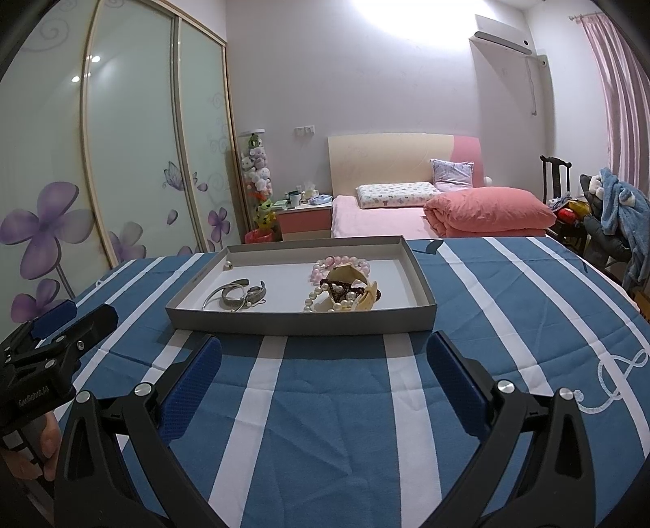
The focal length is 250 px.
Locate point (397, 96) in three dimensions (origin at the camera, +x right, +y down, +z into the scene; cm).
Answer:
(65.5, -149.3, 181.8)

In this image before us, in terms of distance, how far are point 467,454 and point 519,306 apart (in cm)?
21.7

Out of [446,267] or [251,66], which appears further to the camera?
[251,66]

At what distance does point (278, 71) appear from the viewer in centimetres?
177.4

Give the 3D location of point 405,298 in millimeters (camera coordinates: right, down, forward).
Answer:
(103, 44, 305)

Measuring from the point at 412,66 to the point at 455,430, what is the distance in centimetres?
255.8

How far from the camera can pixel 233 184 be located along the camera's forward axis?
6.901 ft

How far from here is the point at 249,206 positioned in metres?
2.18

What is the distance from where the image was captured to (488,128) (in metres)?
1.82

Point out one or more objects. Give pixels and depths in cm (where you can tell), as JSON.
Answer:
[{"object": "shallow grey tray", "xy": [301, 322], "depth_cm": 25.2}, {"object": "white pearl string", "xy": [315, 301]}, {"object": "striped table", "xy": [508, 309], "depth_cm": 24.9}, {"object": "pink bead bracelet", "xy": [341, 261]}, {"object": "pink bed", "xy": [447, 215], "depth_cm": 114.1}]

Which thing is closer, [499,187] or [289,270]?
[289,270]

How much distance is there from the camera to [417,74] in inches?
66.68

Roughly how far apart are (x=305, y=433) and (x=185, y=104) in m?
1.91

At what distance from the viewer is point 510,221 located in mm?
974

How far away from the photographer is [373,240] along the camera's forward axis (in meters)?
0.42

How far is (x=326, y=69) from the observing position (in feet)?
5.74

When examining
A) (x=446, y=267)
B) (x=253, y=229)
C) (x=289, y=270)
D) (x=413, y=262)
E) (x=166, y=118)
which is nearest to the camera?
(x=413, y=262)

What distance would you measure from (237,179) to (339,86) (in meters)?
1.29
